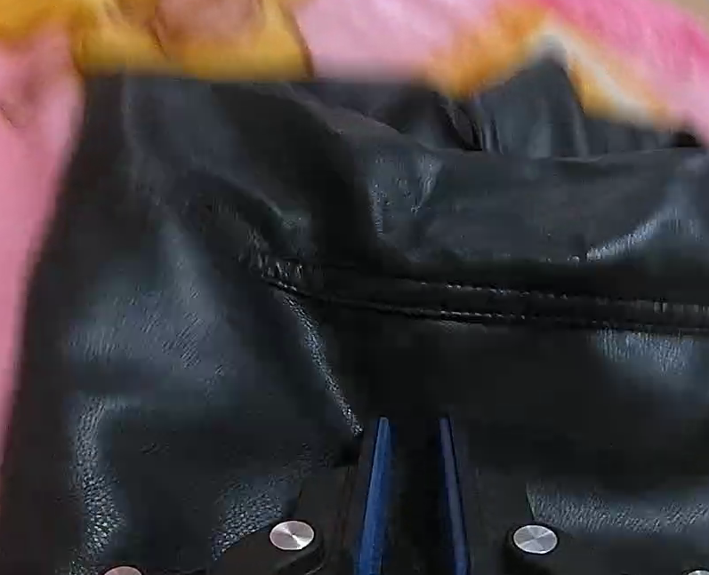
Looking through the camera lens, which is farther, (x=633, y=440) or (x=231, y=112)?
(x=231, y=112)

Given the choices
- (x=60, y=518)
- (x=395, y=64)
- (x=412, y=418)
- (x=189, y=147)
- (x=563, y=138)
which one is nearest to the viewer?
(x=60, y=518)

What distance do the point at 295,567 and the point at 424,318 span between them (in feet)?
0.215

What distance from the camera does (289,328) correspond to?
0.394 ft

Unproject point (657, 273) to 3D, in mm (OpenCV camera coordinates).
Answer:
(74, -4, 120)

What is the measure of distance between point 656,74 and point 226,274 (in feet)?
1.379

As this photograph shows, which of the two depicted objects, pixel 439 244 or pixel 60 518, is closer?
pixel 60 518

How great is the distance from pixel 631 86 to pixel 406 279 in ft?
1.084

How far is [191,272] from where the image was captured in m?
0.120

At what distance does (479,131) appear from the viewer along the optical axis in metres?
0.204

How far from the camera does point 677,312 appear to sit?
0.393ft

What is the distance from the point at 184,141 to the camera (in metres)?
0.137

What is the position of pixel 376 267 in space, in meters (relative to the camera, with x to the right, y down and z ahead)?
(0.005, -0.005, 0.123)

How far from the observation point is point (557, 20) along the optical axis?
1.206 ft

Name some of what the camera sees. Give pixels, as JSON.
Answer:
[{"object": "black leather jacket", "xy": [590, 235]}]

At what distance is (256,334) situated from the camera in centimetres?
11.8

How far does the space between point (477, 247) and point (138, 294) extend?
77 mm

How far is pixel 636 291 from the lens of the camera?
0.119m
